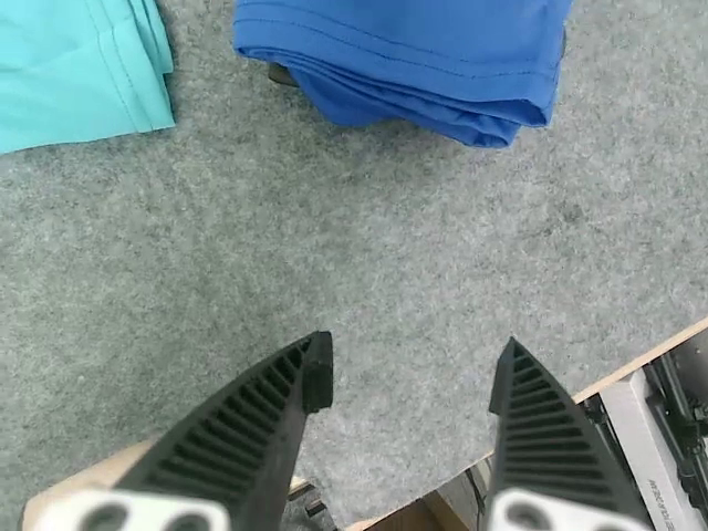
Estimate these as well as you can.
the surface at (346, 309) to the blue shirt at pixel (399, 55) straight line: 12.8cm
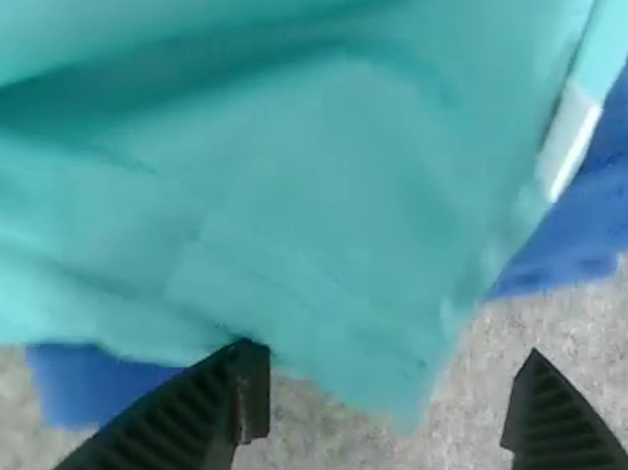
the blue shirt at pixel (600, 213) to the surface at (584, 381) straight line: 9.1cm
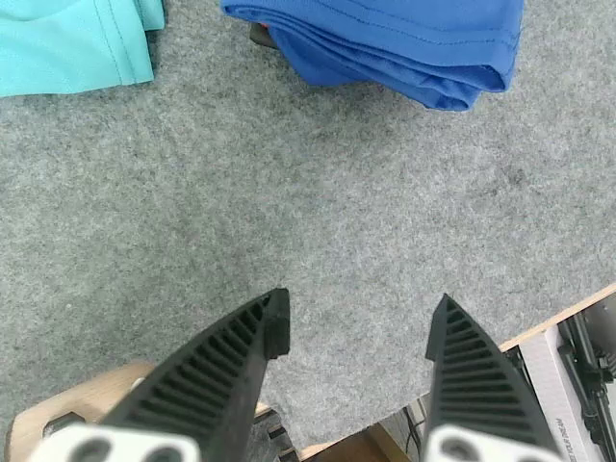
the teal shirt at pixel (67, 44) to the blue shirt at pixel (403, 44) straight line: 16.4cm
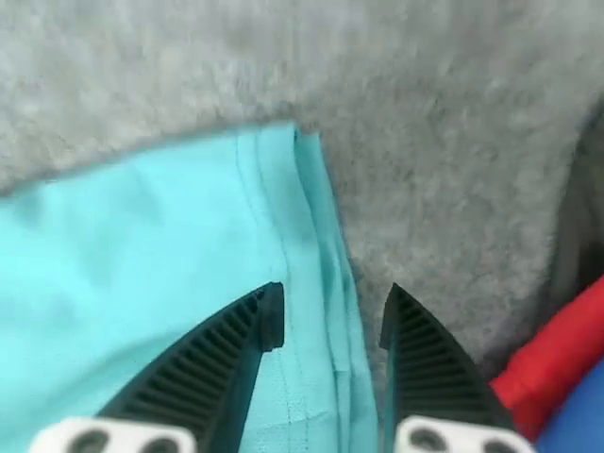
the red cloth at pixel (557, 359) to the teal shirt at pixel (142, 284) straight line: 13.8cm
